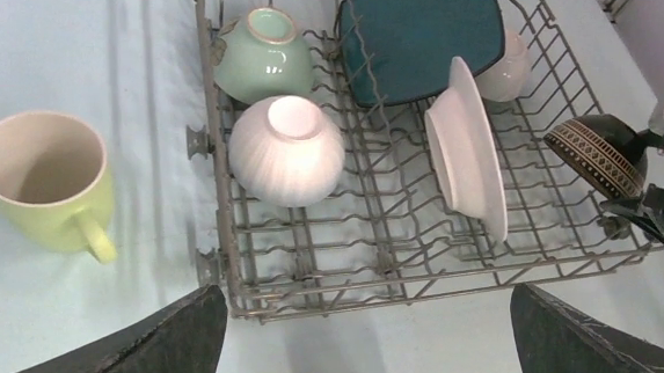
Which side should I shove the pale yellow-green mug from, left or right, so it slides out of the frame across the closer side edge?
A. right B. left
A. right
If the image were cropped to keep only x < width / 2, would the pale yellow-green mug be cut out?
A. no B. yes
A. no
